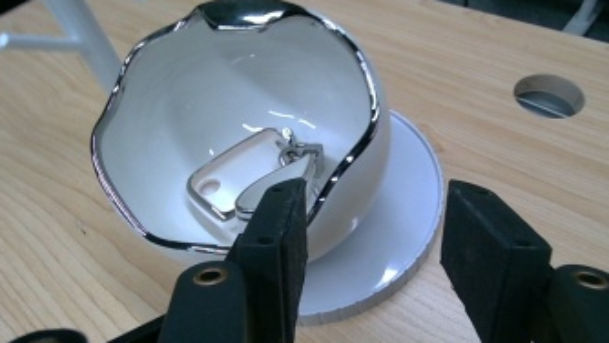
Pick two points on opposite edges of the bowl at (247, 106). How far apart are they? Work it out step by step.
Physical size ≈ 13.3 cm
Edge pixels: (93, 131), (388, 126)
Size in pixels = sqrt((388 - 93)^2 + (131 - 126)^2) = 295 px
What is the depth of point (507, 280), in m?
0.075
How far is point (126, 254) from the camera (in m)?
0.244
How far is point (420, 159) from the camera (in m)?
0.250
